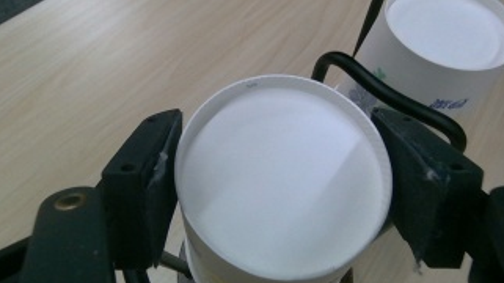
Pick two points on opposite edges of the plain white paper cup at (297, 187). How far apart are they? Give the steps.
Physical size ≈ 4.9 cm
Edges: (176, 187), (390, 187)
Size in the image = 390 - 176 = 214 px
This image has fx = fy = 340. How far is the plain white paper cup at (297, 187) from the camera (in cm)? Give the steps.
Distance = focal length × physical size / size in the image = 340 × 4.9 / 214 = 7.8 cm
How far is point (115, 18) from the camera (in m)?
0.341
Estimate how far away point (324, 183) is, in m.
0.080
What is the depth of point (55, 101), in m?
0.289
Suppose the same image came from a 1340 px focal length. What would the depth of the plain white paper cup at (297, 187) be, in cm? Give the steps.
Distance = focal length × physical size / size in the image = 1340 × 4.9 / 214 = 30.7 cm
